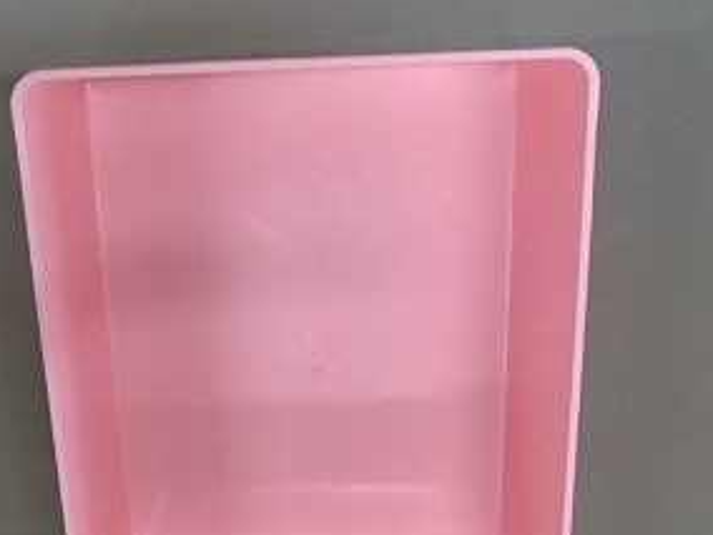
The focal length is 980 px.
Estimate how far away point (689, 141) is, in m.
0.502
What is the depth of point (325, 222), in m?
0.516
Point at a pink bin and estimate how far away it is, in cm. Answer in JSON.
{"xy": [312, 264], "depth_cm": 52.4}
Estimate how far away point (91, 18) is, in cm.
48.4
